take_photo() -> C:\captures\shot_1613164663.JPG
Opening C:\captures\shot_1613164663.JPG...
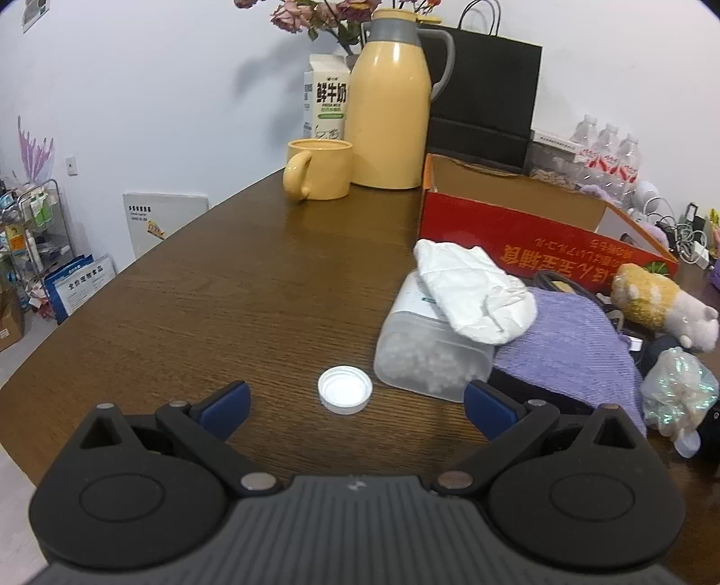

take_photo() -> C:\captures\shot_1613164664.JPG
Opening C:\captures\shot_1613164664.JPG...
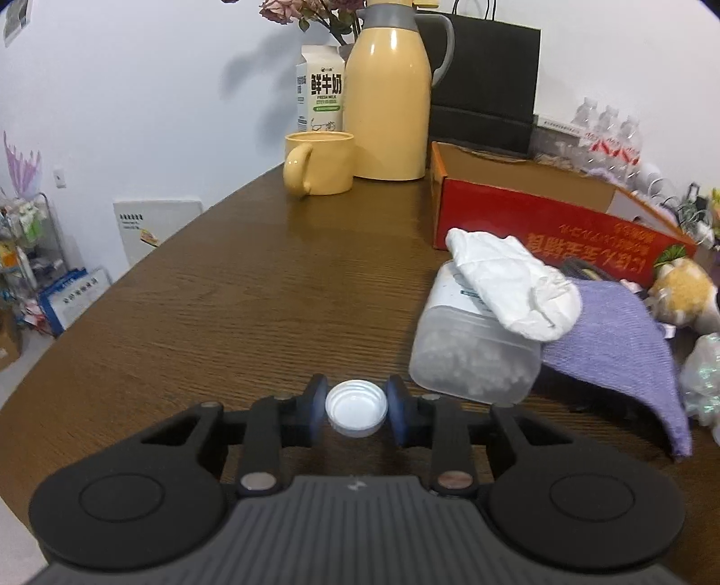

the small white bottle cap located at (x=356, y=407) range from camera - 0.127 m
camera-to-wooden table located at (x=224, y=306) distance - 0.226 m
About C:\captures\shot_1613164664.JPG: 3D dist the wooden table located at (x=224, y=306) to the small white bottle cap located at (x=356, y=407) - 0.142 m
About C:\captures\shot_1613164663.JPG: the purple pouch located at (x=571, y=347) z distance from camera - 0.169 m
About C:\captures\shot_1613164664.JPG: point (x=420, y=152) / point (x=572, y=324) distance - 0.414 m
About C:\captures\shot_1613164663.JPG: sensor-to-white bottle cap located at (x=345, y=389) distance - 0.178 m
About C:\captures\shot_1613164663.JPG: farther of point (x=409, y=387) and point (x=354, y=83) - Point (x=354, y=83)
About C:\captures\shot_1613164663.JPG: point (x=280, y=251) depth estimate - 0.322 m
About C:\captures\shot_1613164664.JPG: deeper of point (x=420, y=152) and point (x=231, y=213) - Point (x=420, y=152)
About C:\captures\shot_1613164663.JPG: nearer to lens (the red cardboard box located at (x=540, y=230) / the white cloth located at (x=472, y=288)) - The white cloth
